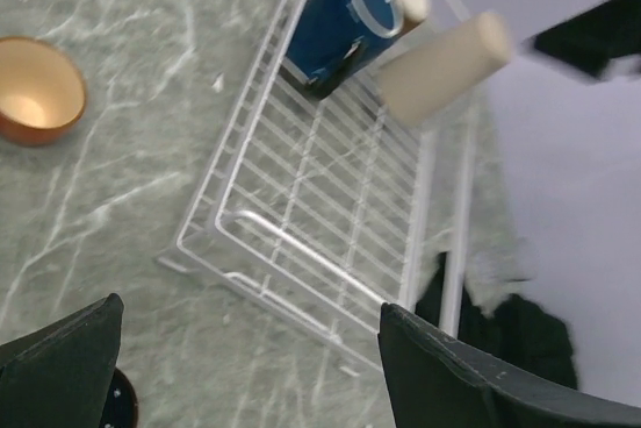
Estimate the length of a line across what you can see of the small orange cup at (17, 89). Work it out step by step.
Actual size ≈ 6.5 cm
Opposite edges: (2, 135), (34, 39)
Size in the image = √((34 − 2)² + (135 − 39)²) = 101 px
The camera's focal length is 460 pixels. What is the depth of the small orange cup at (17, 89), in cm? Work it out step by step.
Depth = focal length × actual size / size in the image = 460 × 6.5 / 101 = 29.6 cm
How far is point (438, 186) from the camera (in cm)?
67.3
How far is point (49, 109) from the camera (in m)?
0.299
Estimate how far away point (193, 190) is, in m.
0.409
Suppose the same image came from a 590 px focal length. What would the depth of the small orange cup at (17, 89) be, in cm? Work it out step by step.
Depth = focal length × actual size / size in the image = 590 × 6.5 / 101 = 38.0 cm
